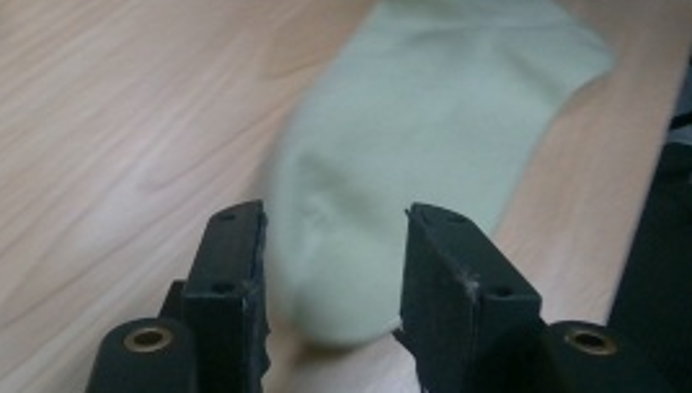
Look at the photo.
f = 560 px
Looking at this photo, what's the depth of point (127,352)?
6.5 cm.

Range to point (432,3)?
23.4 cm.

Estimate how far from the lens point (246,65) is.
18.6 cm.

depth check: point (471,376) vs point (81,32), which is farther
Point (81,32).

